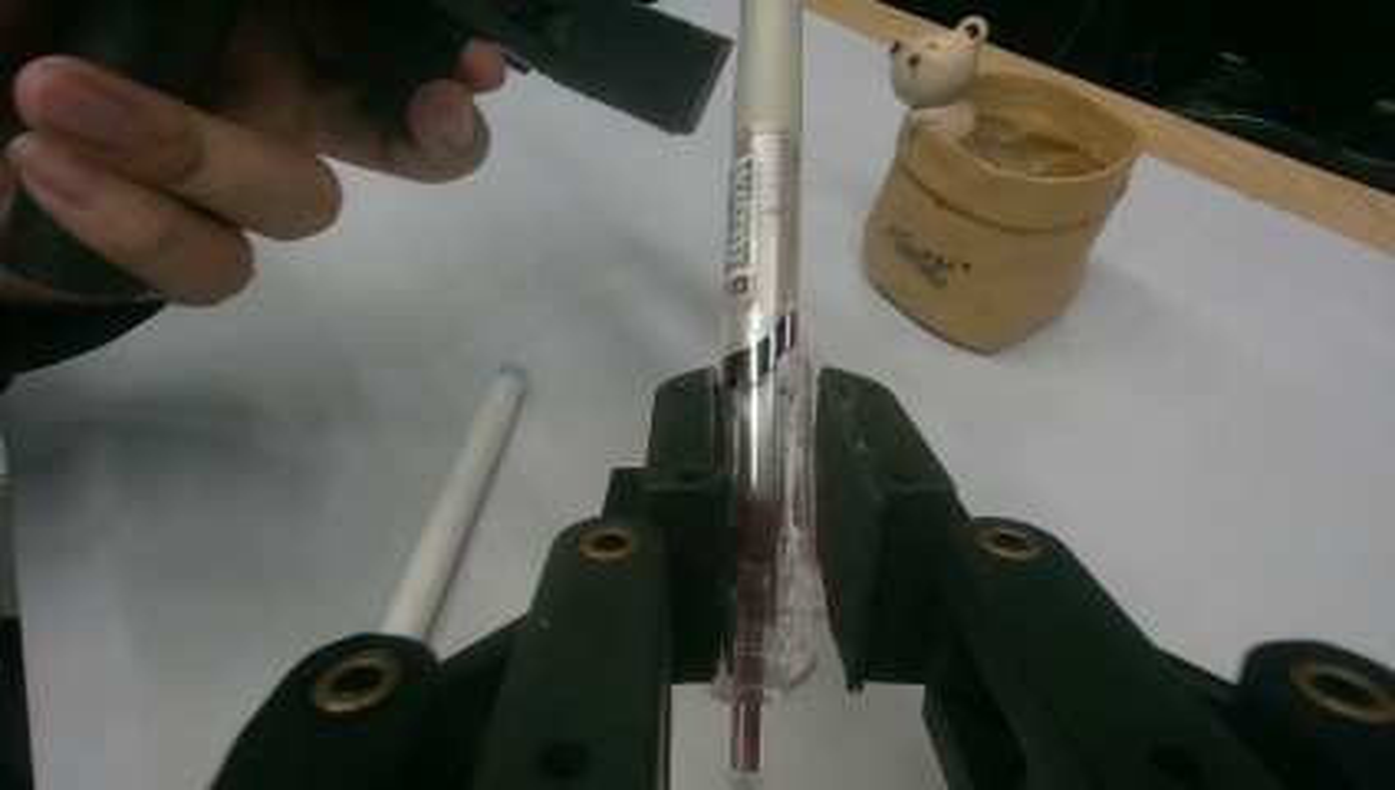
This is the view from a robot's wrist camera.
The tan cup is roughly 2.9 inches across.
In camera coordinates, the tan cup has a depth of 9.1 inches.
